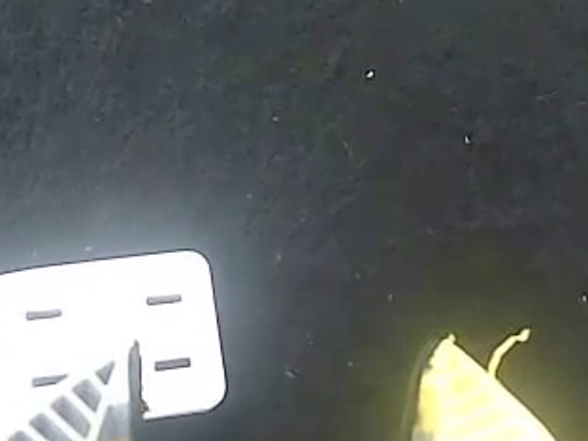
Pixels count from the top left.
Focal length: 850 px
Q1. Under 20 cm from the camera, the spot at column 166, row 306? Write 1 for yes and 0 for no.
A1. 1

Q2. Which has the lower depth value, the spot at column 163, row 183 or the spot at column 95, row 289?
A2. the spot at column 95, row 289

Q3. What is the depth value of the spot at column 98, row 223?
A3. 18.4 cm

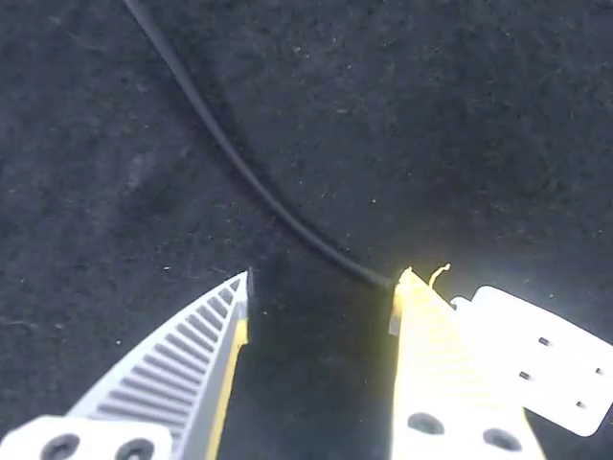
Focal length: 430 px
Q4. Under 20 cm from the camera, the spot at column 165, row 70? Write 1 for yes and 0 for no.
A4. 1

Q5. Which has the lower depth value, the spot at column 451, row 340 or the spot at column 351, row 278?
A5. the spot at column 451, row 340

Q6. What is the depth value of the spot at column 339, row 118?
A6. 13.7 cm

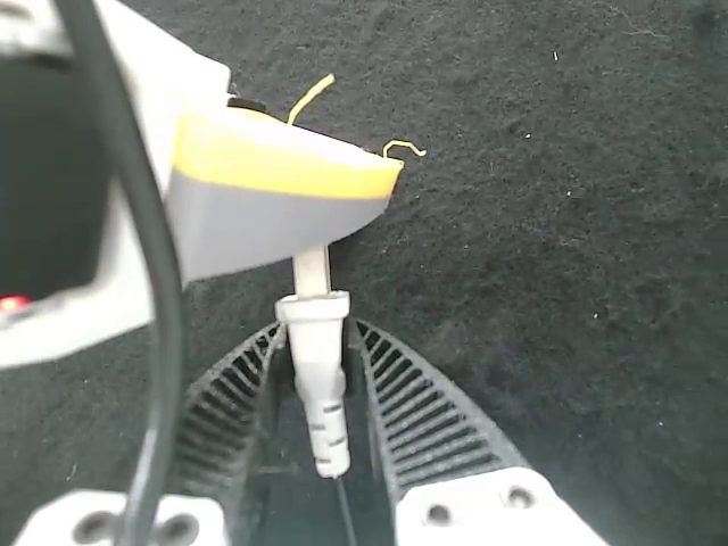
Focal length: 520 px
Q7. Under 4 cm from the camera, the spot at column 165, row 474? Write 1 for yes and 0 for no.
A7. 0

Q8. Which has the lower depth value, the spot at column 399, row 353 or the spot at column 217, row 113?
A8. the spot at column 217, row 113

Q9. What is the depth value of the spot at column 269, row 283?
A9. 18.7 cm

